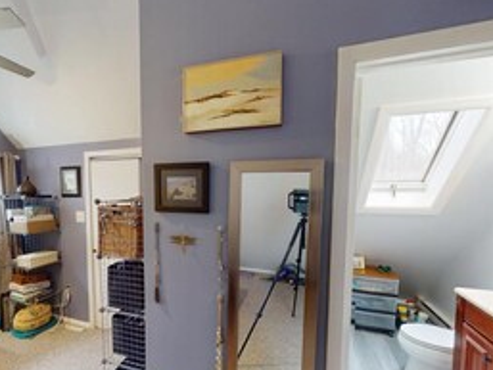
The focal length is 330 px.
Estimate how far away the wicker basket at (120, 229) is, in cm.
187.6
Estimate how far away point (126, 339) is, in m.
2.02
